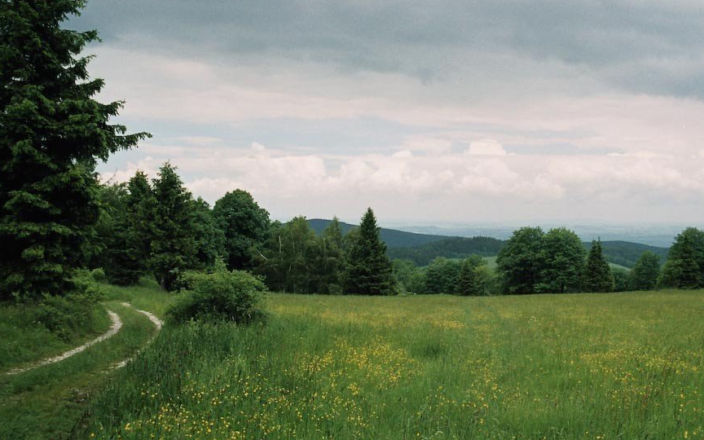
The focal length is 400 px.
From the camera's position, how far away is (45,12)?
9955 millimetres

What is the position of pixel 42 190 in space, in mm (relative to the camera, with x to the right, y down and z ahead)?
(-6455, -614, 9763)

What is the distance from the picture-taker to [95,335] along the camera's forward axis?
12.2 metres

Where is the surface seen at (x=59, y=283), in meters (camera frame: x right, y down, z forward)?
(-6.48, 1.45, 10.25)

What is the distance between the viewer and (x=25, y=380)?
24.1 feet

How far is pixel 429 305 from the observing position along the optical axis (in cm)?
3043

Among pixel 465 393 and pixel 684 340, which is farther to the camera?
pixel 684 340

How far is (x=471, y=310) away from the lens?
84.9 ft

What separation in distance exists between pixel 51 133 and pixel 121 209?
25867mm

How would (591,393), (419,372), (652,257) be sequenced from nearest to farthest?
(591,393)
(419,372)
(652,257)

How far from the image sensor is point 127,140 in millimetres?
10771

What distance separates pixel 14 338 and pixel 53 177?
346 cm

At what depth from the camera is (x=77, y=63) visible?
10.6 m

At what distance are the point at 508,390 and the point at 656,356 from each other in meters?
5.35

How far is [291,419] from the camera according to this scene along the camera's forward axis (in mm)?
5960

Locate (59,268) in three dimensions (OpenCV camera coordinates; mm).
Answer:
(-6213, 1077, 9861)

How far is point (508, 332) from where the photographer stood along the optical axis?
47.5 ft

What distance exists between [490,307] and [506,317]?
25.3ft

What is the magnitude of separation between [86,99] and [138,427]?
8113 mm

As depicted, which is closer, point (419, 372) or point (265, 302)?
point (419, 372)

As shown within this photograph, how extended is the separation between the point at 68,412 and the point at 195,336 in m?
4.24

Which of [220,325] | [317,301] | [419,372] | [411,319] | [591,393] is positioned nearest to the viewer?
[591,393]

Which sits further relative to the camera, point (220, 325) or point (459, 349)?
point (220, 325)
